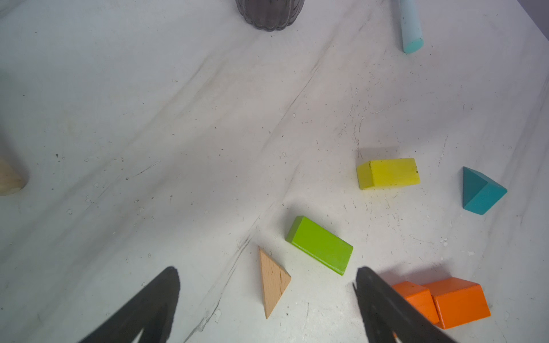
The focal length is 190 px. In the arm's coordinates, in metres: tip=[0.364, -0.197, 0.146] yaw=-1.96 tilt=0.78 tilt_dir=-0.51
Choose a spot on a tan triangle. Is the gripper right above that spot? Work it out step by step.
Tan triangle: at (275, 277)
Spot straight below the gripper: (258, 256)
Error right in the picture: about 0.016 m
Error up in the picture: about -0.018 m
Picture right, in the arm's axes = (cos(yaw), sin(yaw)) = (cos(-1.96), sin(-1.96)) = (-0.379, -0.925)
Picture up, in the arm's axes = (-sin(yaw), cos(yaw)) = (0.925, -0.379)
Move = error right * picture right + error up * picture up = 0.016 * (-0.379, -0.925) + (-0.018) * (0.925, -0.379) = (-0.023, -0.008) m
Goal = tip + move = (0.364, -0.197) + (-0.023, -0.008) = (0.341, -0.205) m
Distance to move = sqrt((-0.023)^2 + (-0.008)^2) = 0.024 m
Lined up (within 0.02 m)? 0.024 >= 0.02, so no
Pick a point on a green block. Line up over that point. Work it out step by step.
Green block: at (307, 236)
Spot straight below the gripper: (258, 256)
Error right in the picture: about 0.049 m
Error up in the picture: about 0.017 m
Picture right, in the arm's axes = (cos(yaw), sin(yaw)) = (cos(-1.96), sin(-1.96)) = (-0.379, -0.925)
Picture up, in the arm's axes = (-sin(yaw), cos(yaw)) = (0.925, -0.379)
Move = error right * picture right + error up * picture up = 0.049 * (-0.379, -0.925) + 0.017 * (0.925, -0.379) = (-0.003, -0.052) m
Goal = tip + move = (0.364, -0.197) + (-0.003, -0.052) = (0.361, -0.249) m
Distance to move = sqrt((-0.003)^2 + (-0.052)^2) = 0.052 m
Lined up to begin with (within 0.02 m)? 0.052 >= 0.02, so no
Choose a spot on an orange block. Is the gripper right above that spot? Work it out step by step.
Orange block: at (458, 295)
Spot straight below the gripper: (258, 256)
Error right in the picture: about 0.211 m
Error up in the picture: about -0.041 m
Picture right, in the arm's axes = (cos(yaw), sin(yaw)) = (cos(-1.96), sin(-1.96)) = (-0.379, -0.925)
Picture up, in the arm's axes = (-sin(yaw), cos(yaw)) = (0.925, -0.379)
Move = error right * picture right + error up * picture up = 0.211 * (-0.379, -0.925) + (-0.041) * (0.925, -0.379) = (-0.118, -0.180) m
Goal = tip + move = (0.364, -0.197) + (-0.118, -0.180) = (0.246, -0.377) m
Distance to move = sqrt((-0.118)^2 + (-0.180)^2) = 0.215 m
Lined up (within 0.02 m)? 0.215 >= 0.02, so no
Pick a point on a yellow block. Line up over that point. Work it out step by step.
Yellow block: at (384, 173)
Spot straight below the gripper: (258, 256)
Error right in the picture: about 0.145 m
Error up in the picture: about 0.081 m
Picture right, in the arm's axes = (cos(yaw), sin(yaw)) = (cos(-1.96), sin(-1.96)) = (-0.379, -0.925)
Picture up, in the arm's axes = (-sin(yaw), cos(yaw)) = (0.925, -0.379)
Move = error right * picture right + error up * picture up = 0.145 * (-0.379, -0.925) + 0.081 * (0.925, -0.379) = (0.020, -0.165) m
Goal = tip + move = (0.364, -0.197) + (0.020, -0.165) = (0.384, -0.362) m
Distance to move = sqrt(0.020^2 + (-0.165)^2) = 0.166 m
Lined up to begin with (within 0.02 m)? 0.166 >= 0.02, so no
